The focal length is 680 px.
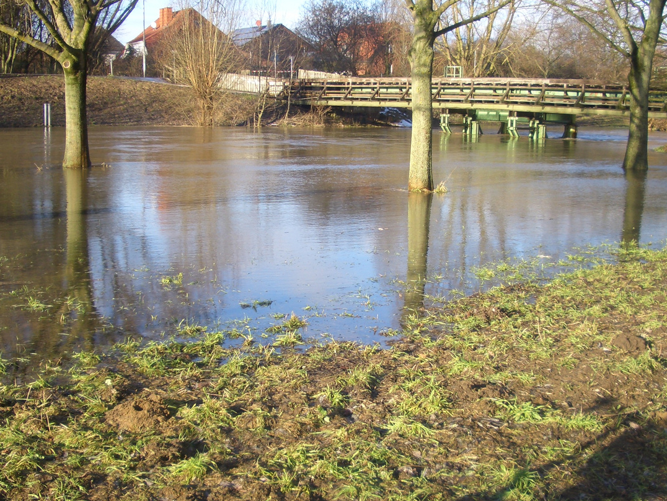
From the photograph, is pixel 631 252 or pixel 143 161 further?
pixel 143 161

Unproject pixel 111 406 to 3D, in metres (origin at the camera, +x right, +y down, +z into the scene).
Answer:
(-1.32, 0.93, 4.06)

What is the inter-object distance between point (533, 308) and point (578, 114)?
75.6 ft

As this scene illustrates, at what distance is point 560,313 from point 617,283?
1.41 m

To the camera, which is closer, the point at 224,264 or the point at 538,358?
the point at 538,358

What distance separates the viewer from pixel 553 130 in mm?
42109

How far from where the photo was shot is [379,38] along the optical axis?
6624 centimetres

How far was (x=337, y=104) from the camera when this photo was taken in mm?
38870

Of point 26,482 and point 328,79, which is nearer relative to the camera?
point 26,482

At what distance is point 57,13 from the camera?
14265 millimetres

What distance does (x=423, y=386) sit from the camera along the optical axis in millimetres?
4361

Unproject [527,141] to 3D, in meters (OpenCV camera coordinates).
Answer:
(8.94, -4.98, 31.25)

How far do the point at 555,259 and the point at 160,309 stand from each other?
472 centimetres

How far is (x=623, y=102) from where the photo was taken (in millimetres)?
24211

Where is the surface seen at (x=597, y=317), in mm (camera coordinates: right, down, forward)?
(2252, 572, 5788)

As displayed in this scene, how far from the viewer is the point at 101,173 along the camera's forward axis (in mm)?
15434

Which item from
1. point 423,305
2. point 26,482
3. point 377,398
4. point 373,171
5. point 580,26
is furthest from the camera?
point 580,26

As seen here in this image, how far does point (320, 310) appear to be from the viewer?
20.1ft

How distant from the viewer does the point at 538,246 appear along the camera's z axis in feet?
29.2

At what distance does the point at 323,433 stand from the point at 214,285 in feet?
11.1

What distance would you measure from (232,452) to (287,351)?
1.56 metres

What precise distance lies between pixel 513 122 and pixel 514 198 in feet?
67.1

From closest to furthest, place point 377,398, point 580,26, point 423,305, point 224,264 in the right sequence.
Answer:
point 377,398 < point 423,305 < point 224,264 < point 580,26
